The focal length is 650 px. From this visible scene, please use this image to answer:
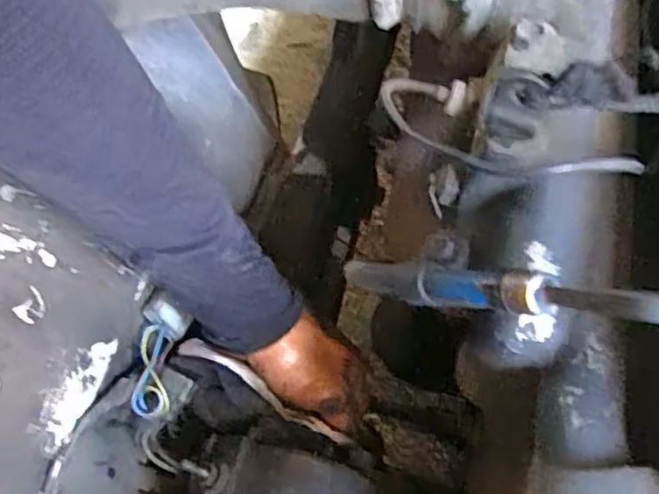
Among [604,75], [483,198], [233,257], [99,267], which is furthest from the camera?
[99,267]

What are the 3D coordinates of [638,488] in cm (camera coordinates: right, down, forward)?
(9.1, 7.1, 19.1)

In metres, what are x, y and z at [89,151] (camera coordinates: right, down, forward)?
(-0.110, -0.044, 0.300)

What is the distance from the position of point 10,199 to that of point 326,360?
0.666 ft

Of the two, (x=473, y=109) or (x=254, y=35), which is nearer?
(x=473, y=109)

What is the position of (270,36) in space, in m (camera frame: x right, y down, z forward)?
(-0.151, -0.539, 1.661)

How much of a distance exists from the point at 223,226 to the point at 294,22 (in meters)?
1.36

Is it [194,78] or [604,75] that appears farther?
[194,78]

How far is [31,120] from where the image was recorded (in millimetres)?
283

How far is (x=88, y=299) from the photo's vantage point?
1.258 feet

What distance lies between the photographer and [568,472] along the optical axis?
19.9cm

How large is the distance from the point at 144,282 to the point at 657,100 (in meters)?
0.30

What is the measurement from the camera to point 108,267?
1.292ft

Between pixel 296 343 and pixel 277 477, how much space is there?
0.08m

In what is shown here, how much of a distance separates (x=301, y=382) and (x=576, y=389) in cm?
20.0

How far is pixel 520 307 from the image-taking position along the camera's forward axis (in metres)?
0.20

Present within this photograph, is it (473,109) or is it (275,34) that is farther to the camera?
(275,34)

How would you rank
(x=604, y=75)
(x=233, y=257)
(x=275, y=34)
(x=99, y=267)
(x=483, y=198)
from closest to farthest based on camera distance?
1. (x=604, y=75)
2. (x=483, y=198)
3. (x=233, y=257)
4. (x=99, y=267)
5. (x=275, y=34)

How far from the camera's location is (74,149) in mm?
298

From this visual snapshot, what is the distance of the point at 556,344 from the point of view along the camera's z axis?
22.5cm

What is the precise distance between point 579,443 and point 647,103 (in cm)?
10.9

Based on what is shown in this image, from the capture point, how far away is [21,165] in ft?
0.97

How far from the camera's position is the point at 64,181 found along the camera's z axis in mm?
306
